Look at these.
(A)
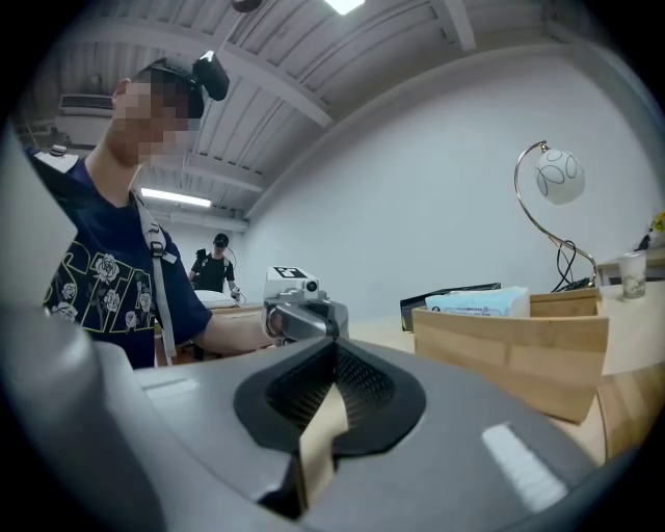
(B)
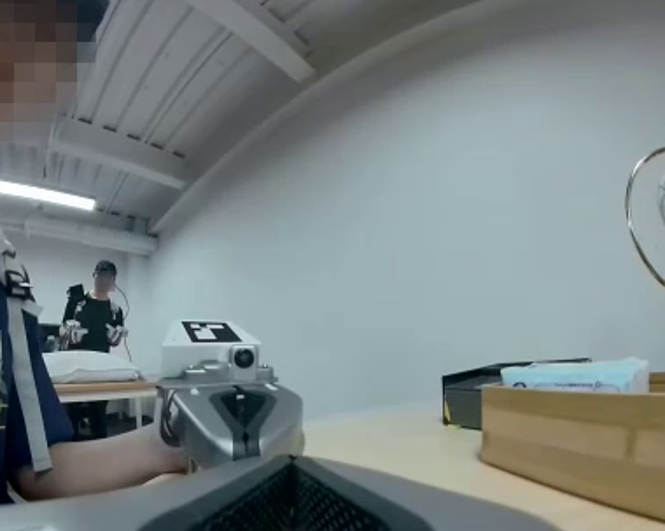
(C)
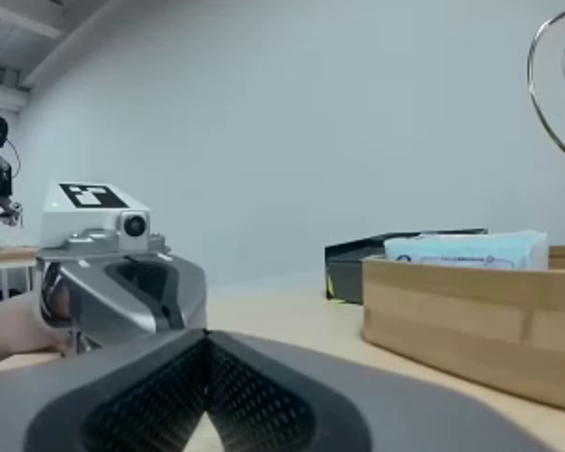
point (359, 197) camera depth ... 1271 millimeters
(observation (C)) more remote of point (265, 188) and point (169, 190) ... point (169, 190)
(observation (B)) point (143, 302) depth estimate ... 3432 millimeters
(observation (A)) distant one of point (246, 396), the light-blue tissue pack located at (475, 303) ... the light-blue tissue pack located at (475, 303)
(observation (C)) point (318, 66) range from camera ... 1264 millimeters
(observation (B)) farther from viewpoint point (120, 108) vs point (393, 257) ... point (120, 108)
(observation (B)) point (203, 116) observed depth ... 2492 millimeters
